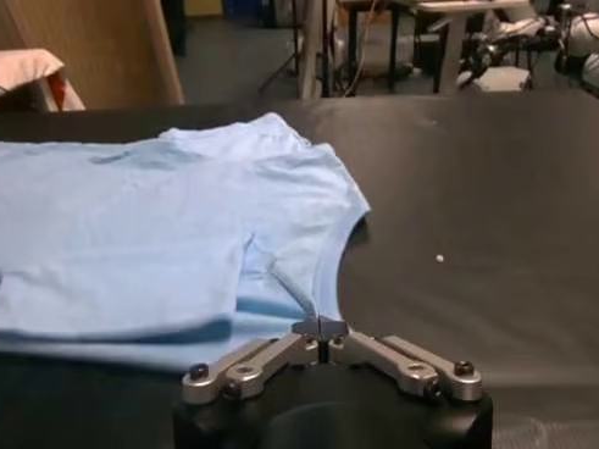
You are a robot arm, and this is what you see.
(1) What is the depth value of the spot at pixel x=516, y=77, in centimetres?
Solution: 252.3 cm.
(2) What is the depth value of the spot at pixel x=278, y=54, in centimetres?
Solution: 432.2 cm.
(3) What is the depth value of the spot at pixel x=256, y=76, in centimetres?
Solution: 369.3 cm.
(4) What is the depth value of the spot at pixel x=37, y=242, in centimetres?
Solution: 34.2 cm.
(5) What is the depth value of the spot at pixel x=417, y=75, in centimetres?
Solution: 348.5 cm.
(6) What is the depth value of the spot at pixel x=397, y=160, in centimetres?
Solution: 43.9 cm.
